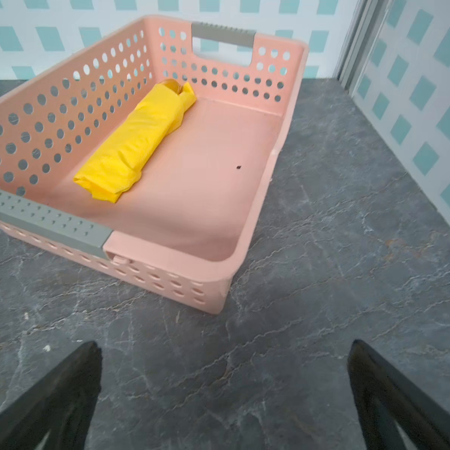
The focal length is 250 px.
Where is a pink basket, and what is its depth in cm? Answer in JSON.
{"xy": [45, 116], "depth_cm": 22.1}
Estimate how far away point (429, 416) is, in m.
0.06
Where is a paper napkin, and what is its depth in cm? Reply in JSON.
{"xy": [135, 143], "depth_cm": 25.3}
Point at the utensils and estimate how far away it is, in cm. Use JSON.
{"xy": [172, 83], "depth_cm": 32.9}
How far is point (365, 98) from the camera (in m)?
0.43
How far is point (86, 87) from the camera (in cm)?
25.5
